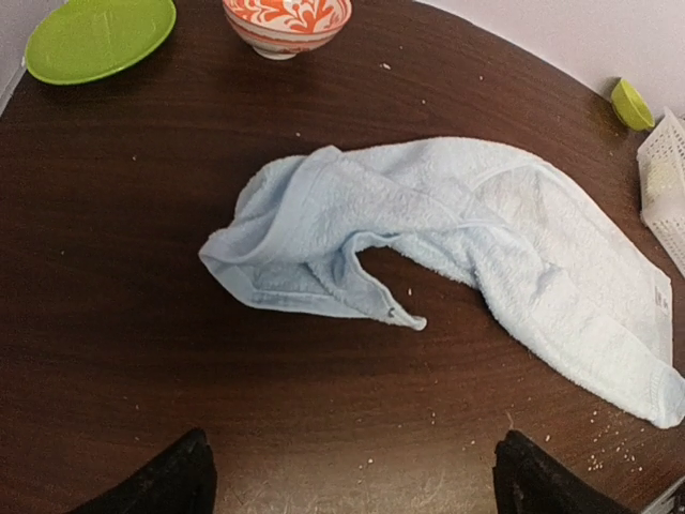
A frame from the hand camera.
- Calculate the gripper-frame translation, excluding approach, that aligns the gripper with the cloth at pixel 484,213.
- 0.111 m to the right, 0.008 m up
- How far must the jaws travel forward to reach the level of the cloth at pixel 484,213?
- 0.225 m
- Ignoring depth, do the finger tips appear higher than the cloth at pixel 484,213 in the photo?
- no
